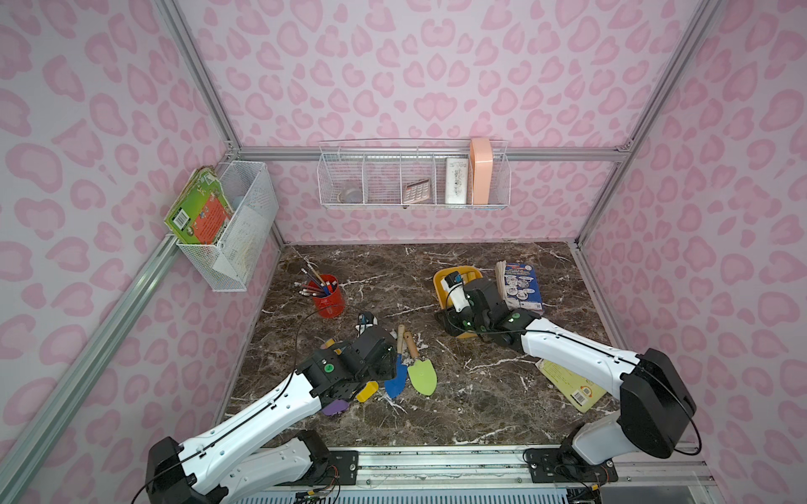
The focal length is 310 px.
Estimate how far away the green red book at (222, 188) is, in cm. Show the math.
True span: about 13.3 cm
Opposite edges: (209, 166), (234, 210)
Span in the image = sqrt((234 - 209)^2 + (210 - 166)^2) = 51 px
Depth = focal length * true span / span in the image = 310 * 13.3 / 51 = 80.8 cm
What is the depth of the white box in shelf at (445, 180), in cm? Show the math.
True span: about 13.6 cm
Opposite edges: (445, 157), (445, 203)
Span in the image = 203 - 157 = 46 px
Depth = focal length * true span / span in the image = 310 * 13.6 / 46 = 91.7 cm
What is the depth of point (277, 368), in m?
0.916
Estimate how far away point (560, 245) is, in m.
1.228
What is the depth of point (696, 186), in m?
0.777
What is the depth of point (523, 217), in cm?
119.7
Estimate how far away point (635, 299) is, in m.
0.996
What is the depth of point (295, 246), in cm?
124.1
